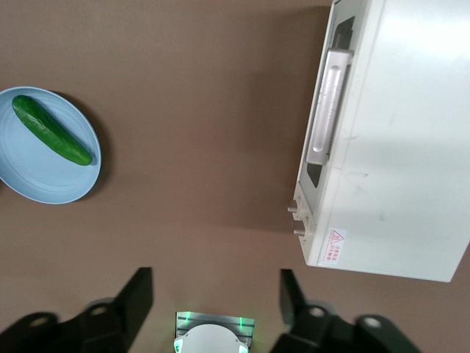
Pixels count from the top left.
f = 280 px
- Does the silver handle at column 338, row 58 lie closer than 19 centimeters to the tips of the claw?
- no
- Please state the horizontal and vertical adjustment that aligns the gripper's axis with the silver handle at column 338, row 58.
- 11.9 centimeters to the right, 16.2 centimeters up
